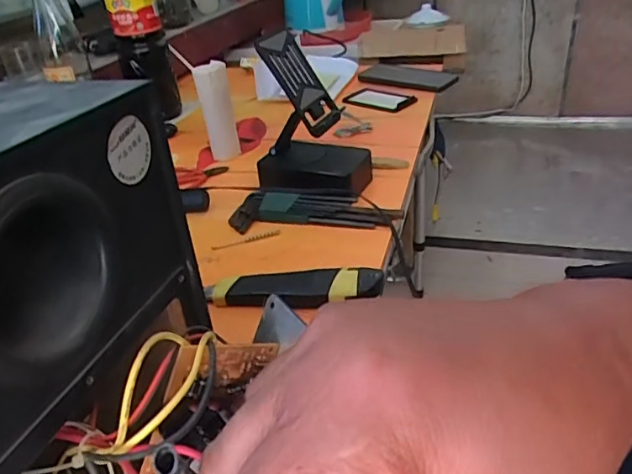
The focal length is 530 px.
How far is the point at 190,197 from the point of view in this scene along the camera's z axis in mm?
599

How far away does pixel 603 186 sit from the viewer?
4.888ft

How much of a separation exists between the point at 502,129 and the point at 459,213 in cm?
55.7

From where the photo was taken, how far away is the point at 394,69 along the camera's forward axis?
0.988 meters

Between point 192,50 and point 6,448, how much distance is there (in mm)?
1078

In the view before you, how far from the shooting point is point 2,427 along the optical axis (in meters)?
0.170

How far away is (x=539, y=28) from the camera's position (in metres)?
1.406

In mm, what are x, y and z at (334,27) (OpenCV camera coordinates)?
(50, -553, 1403)

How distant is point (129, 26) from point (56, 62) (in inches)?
5.07

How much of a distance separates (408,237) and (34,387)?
111.6cm

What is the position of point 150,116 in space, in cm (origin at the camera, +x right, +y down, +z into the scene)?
(-7.1, -5.1, 22.7)

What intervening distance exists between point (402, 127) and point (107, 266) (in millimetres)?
614

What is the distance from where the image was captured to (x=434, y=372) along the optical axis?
4.88 inches

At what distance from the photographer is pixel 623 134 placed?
1.712 meters

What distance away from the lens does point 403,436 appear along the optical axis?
0.117 meters

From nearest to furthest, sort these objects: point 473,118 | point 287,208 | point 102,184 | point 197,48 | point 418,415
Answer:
point 418,415 → point 102,184 → point 287,208 → point 197,48 → point 473,118

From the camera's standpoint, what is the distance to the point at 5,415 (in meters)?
0.170

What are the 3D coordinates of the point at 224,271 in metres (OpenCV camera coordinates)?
(-0.091, 0.034, 0.529)

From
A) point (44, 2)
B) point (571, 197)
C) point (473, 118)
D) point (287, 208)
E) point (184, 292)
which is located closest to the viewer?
point (184, 292)

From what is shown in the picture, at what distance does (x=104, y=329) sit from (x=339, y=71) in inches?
32.40

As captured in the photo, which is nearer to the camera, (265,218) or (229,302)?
(229,302)

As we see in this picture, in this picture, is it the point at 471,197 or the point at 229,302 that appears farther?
the point at 471,197

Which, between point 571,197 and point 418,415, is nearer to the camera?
point 418,415
